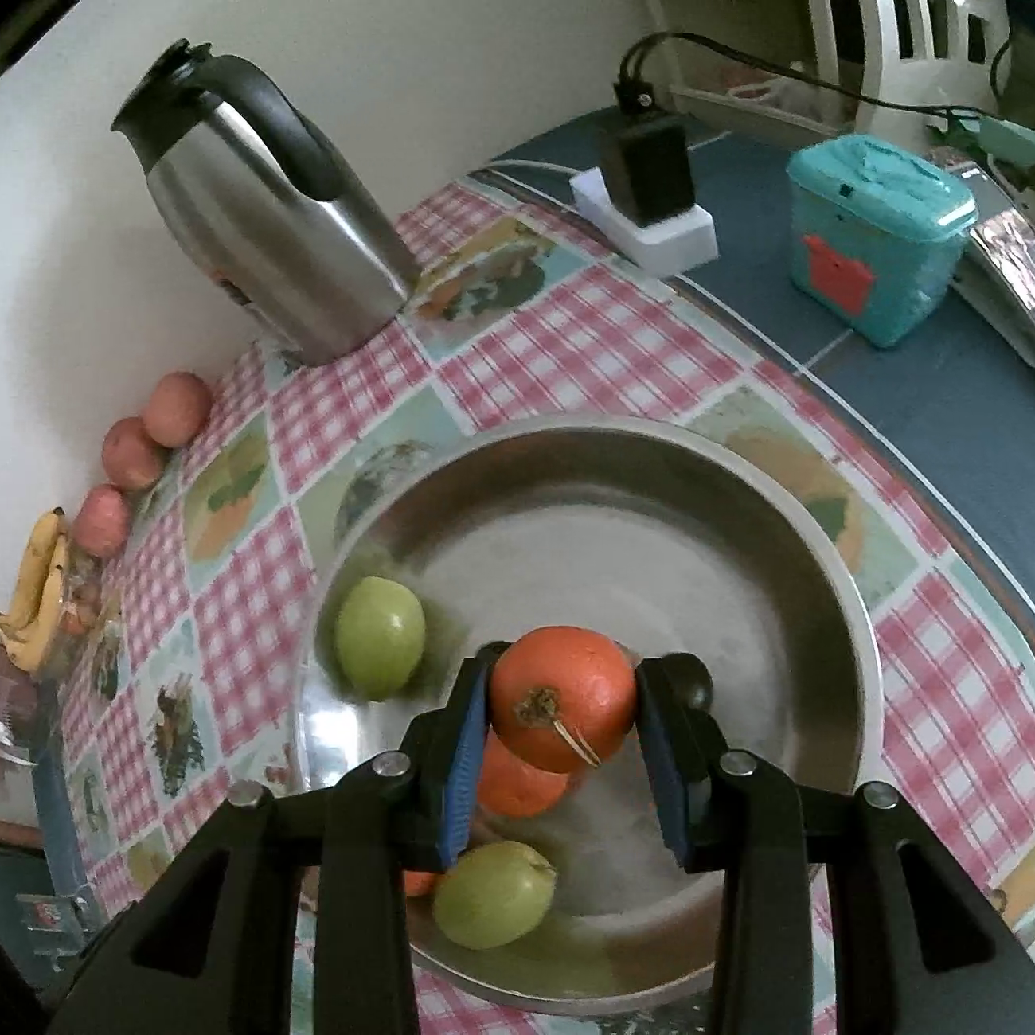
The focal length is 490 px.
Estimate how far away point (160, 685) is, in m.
0.28
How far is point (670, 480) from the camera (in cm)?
18.5
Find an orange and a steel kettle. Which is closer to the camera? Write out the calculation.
Orange: at (561, 688), depth ≈ 10.4 cm
Steel kettle: at (248, 185), depth ≈ 18.8 cm
Depths: 10.4 < 18.8
Closer: orange
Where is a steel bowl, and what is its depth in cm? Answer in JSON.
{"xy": [641, 533], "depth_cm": 19.9}
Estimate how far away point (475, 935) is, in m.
0.14
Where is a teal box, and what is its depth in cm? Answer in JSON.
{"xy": [880, 224], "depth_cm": 13.3}
